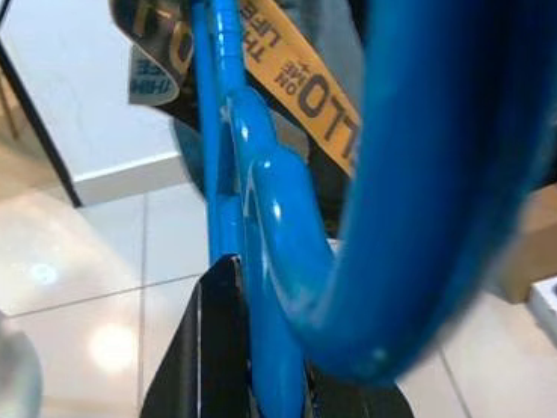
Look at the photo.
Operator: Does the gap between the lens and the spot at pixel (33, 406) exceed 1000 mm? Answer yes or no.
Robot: no
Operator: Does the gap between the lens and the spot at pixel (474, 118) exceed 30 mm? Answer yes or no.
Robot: yes
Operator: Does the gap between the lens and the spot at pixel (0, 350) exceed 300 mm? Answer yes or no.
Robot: yes
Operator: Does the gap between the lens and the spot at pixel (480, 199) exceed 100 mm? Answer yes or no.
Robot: no
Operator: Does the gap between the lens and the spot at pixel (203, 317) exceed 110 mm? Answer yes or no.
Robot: no
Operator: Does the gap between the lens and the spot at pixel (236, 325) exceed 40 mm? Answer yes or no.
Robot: yes
